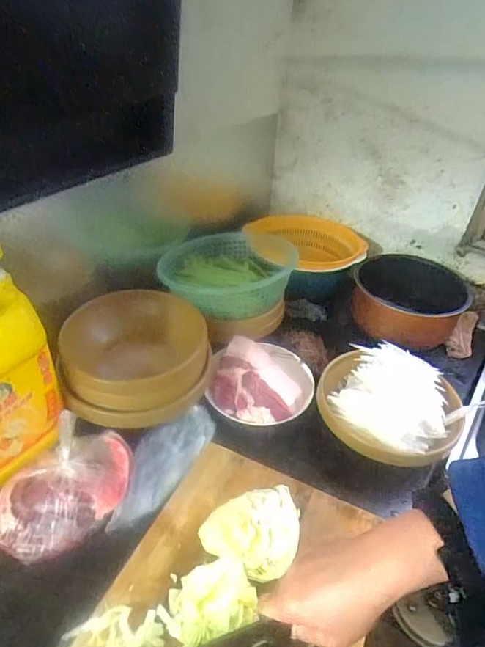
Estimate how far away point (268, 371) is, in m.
0.741
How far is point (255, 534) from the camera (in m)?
0.513
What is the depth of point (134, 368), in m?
0.651
